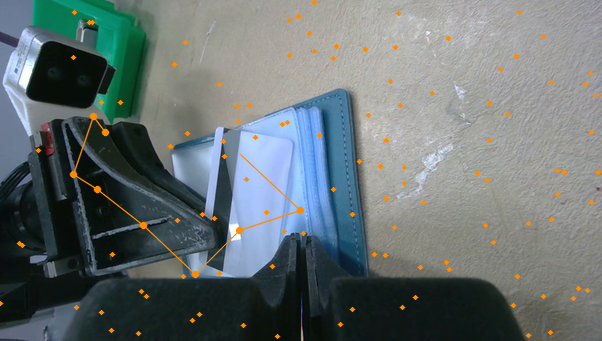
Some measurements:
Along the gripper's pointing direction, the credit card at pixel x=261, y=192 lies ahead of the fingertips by 3.1 centimeters.
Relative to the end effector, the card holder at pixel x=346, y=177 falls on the right.
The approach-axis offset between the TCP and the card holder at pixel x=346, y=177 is 1.4 centimeters.
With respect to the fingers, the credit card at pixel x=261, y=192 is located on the left.
